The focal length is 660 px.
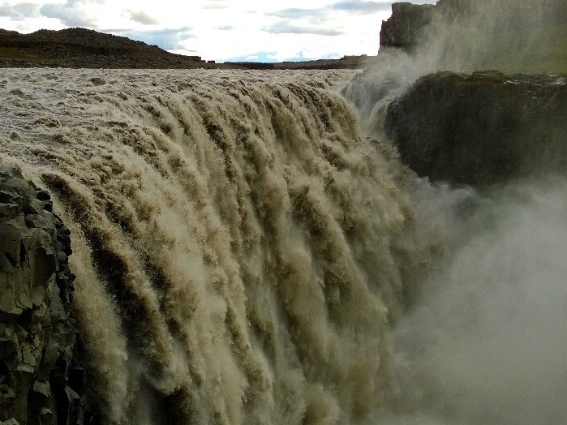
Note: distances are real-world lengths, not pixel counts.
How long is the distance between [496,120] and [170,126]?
1975 centimetres

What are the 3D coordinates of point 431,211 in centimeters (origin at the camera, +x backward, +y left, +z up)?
(-3212, -695, 5)

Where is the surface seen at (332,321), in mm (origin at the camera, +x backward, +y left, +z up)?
(-21689, -1563, -3557)

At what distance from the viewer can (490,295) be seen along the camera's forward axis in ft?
95.8

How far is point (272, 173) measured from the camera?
20102 mm

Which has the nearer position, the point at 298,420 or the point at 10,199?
the point at 10,199

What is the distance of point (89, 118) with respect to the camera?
16632 mm

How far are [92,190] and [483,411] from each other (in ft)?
56.0

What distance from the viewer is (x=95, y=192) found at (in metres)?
12.2

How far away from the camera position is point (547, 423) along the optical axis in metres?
23.1

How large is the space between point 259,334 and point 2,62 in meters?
31.5

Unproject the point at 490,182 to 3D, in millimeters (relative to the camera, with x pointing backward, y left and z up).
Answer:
(-32721, -9848, 1451)

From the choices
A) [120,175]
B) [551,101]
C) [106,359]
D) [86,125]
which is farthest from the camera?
[551,101]

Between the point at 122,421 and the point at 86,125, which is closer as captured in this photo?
the point at 122,421

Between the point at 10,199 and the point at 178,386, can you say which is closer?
the point at 10,199

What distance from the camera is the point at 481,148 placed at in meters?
32.5

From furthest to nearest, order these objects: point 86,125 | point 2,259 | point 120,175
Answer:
1. point 86,125
2. point 120,175
3. point 2,259

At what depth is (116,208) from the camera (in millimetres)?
12150

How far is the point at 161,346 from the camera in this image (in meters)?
11.6

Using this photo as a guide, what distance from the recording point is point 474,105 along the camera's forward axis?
32.2 metres

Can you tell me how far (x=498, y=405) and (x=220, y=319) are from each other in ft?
45.2

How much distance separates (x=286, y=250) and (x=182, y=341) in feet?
25.5

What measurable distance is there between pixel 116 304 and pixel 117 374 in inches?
48.1
